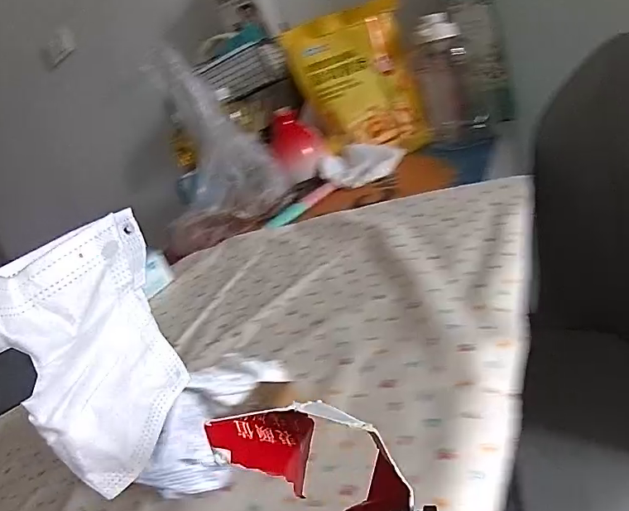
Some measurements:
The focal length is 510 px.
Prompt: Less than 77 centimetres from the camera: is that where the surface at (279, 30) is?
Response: Nope.

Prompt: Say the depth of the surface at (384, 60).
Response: 81.8 centimetres.

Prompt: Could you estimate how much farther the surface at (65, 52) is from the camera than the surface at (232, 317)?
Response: 74.1 centimetres.

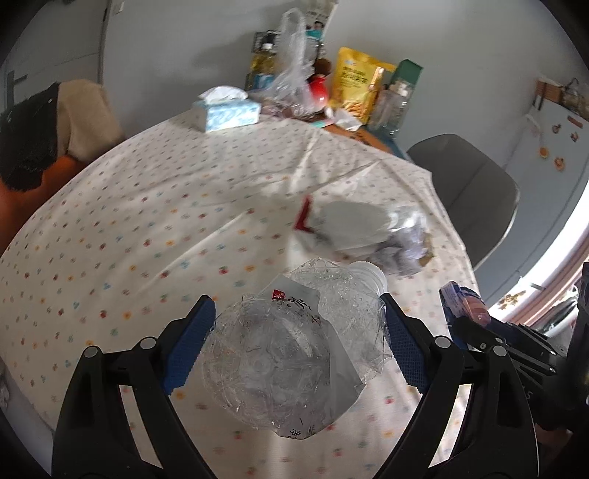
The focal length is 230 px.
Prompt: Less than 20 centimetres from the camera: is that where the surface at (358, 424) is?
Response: Yep.

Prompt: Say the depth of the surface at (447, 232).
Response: 34.7 centimetres.

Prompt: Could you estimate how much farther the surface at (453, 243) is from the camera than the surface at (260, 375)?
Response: 23.8 centimetres.

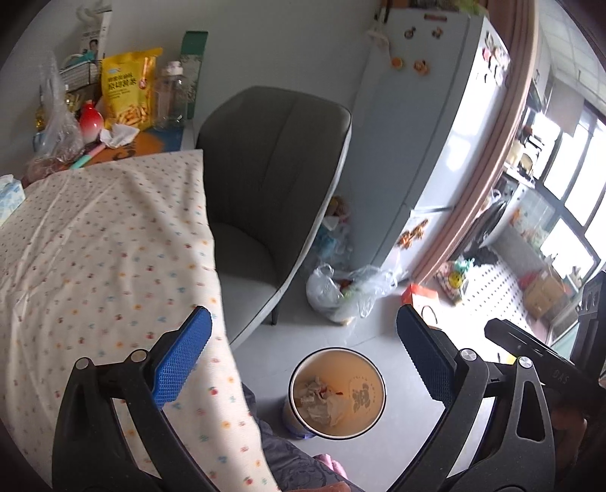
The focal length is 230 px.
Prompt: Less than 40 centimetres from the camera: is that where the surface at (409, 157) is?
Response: Nope.

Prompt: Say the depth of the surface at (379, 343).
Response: 101.6 centimetres.

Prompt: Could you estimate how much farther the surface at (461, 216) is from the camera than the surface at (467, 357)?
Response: 93.6 centimetres.

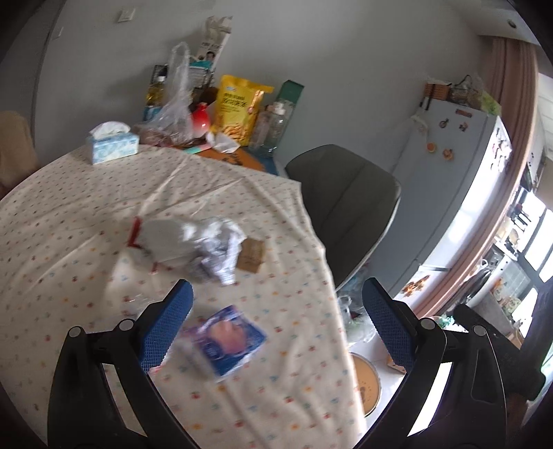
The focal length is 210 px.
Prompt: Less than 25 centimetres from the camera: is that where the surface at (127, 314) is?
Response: Yep.

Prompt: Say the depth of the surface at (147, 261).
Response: 23.1 centimetres.

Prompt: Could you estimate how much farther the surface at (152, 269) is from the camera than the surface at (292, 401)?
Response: 7.4 centimetres.

